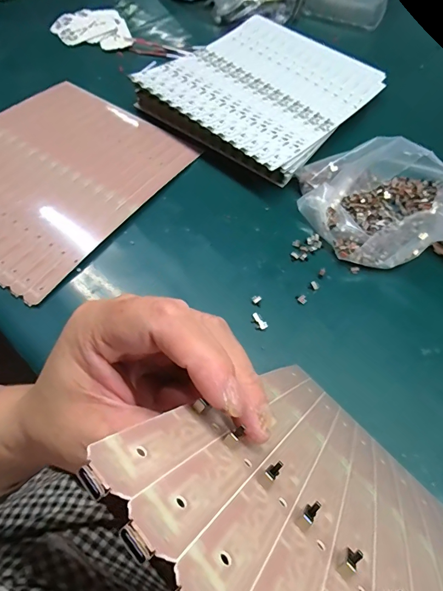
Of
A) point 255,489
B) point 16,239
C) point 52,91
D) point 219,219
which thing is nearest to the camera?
point 255,489

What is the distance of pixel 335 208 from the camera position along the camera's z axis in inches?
17.28

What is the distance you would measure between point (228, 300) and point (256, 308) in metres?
0.029

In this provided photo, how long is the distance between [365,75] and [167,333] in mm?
603

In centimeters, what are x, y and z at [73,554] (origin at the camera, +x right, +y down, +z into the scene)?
(-12.3, 21.6, 32.1)

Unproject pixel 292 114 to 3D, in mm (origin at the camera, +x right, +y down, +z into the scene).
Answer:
(94, -241, 513)

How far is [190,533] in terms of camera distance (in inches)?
3.80

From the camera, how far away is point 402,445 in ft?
1.092

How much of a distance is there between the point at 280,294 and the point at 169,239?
137 mm

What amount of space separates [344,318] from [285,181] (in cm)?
19.0

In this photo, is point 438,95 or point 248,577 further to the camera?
point 438,95

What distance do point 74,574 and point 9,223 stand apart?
33.1 cm

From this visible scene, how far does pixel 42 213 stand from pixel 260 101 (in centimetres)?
31.7

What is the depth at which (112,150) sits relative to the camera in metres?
0.480

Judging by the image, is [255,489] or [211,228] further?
[211,228]

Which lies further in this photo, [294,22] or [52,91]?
[294,22]

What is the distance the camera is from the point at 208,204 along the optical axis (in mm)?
457

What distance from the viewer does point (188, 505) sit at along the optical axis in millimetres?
104

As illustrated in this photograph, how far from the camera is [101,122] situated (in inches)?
19.93

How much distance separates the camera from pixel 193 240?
429 millimetres

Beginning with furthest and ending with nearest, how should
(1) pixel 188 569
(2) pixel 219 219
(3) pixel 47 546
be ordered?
(2) pixel 219 219
(3) pixel 47 546
(1) pixel 188 569

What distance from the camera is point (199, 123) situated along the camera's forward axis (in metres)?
0.465

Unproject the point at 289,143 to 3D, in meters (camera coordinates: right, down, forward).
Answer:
(0.084, -0.187, 0.475)
